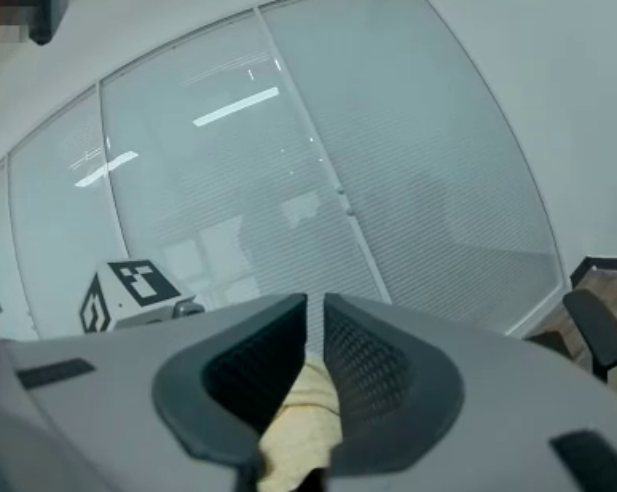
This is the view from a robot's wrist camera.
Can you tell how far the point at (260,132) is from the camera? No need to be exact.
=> 103 cm
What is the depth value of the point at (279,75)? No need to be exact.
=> 100 cm
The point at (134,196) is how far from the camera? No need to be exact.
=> 108 cm
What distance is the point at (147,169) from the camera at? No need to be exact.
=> 106 cm
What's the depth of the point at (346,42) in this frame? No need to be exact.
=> 97 cm
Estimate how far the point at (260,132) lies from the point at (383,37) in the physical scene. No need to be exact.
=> 88 cm
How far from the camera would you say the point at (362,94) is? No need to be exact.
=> 100 cm
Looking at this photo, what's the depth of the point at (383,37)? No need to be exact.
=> 96 cm
